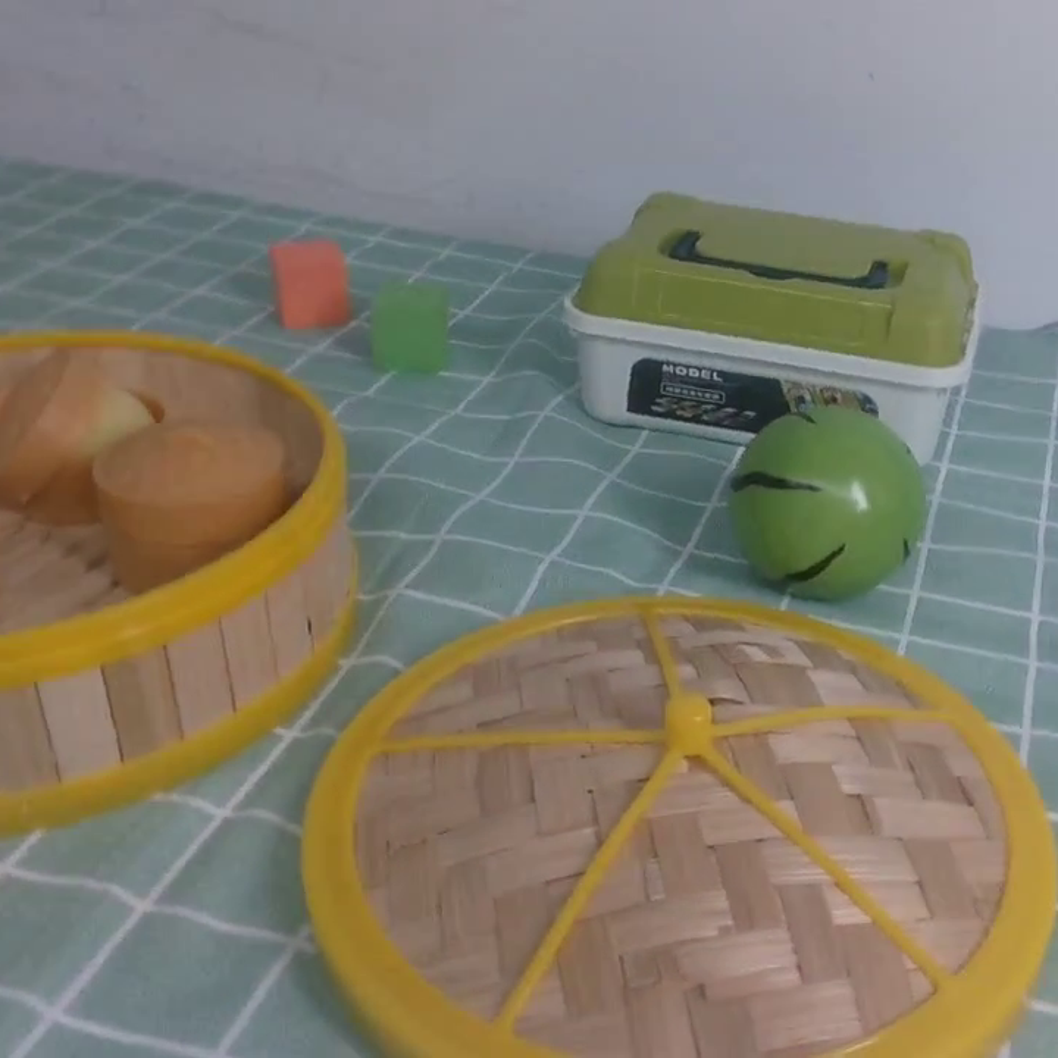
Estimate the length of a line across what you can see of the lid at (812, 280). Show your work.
True size ≈ 17.8 cm
Edge pixels: (602, 247), (974, 306)
Size in pixels = √((974 - 602)² + (306 - 247)²) = 377 px
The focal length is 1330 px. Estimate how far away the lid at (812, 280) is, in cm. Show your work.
Depth = focal length · true size / size in pixels = 1330 · 17.8 / 377 = 62.8 cm
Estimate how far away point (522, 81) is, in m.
0.819
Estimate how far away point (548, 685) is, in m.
0.432
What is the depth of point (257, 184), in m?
0.908
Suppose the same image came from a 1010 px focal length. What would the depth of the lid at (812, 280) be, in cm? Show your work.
Depth = focal length · true size / size in pixels = 1010 · 17.8 / 377 = 47.7 cm
